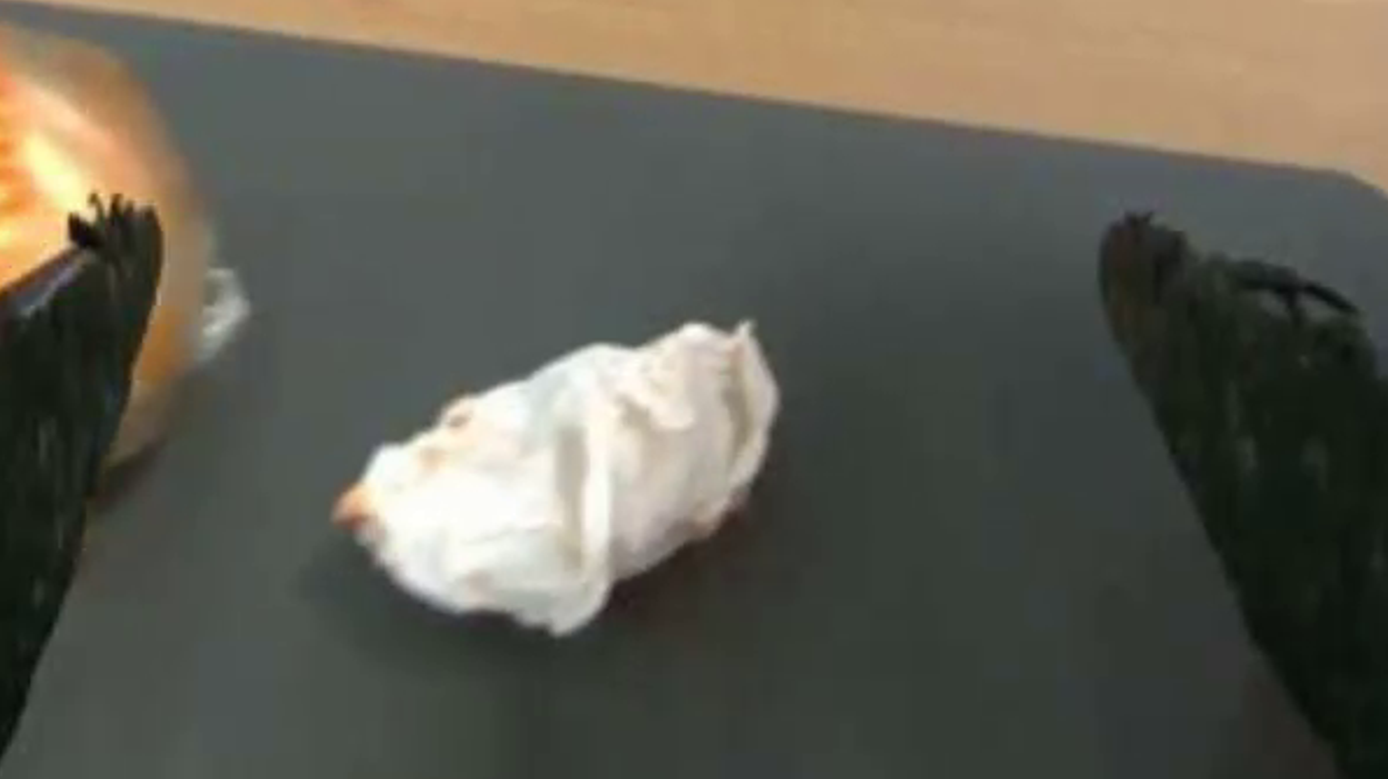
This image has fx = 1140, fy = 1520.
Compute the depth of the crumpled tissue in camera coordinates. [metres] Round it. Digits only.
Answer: 0.20
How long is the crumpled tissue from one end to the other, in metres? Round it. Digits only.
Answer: 0.08
